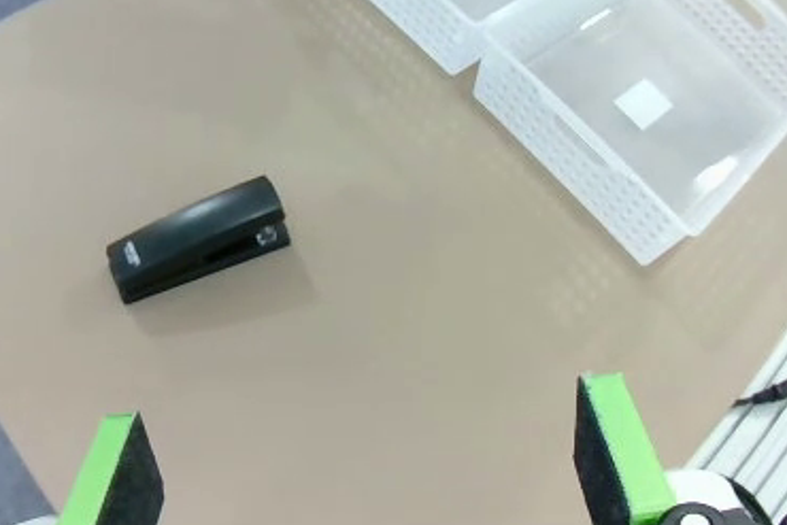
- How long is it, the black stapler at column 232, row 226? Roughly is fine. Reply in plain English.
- Maybe 12 cm.
